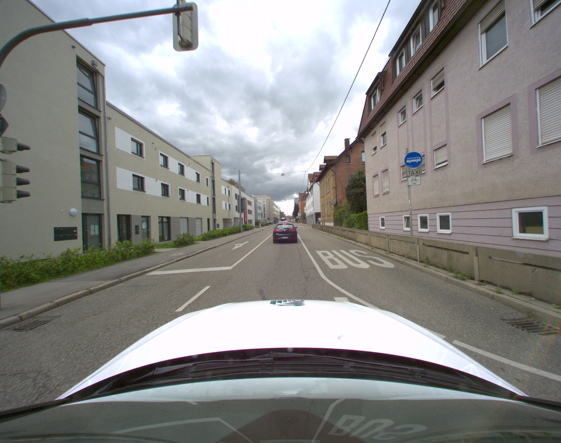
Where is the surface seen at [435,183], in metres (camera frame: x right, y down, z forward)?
(6.11, -1.47, 8.49)

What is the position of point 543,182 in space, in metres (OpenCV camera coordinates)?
(6.09, -0.87, 4.93)

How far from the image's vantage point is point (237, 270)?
6957mm

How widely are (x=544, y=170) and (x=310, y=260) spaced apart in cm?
656

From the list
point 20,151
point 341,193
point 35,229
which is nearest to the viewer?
point 20,151

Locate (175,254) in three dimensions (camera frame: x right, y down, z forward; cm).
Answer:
(-559, 174, 1074)

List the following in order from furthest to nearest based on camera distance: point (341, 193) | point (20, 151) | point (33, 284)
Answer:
point (341, 193)
point (33, 284)
point (20, 151)

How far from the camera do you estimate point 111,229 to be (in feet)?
46.5

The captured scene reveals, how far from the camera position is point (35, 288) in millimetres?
5522

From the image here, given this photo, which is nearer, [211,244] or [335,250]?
[335,250]

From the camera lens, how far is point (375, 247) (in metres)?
10.4

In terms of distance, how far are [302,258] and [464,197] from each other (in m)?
6.06

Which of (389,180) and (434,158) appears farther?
(389,180)

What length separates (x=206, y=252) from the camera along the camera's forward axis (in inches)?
467

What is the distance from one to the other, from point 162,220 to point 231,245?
991 centimetres

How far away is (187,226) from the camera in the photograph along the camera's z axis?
25140 millimetres

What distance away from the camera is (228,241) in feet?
57.3

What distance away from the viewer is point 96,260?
8131 mm

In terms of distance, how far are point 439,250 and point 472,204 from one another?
240 centimetres

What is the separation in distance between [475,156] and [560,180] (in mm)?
2291

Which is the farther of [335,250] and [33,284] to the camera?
[335,250]

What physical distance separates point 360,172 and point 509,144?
1659cm

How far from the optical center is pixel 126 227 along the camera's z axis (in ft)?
52.2
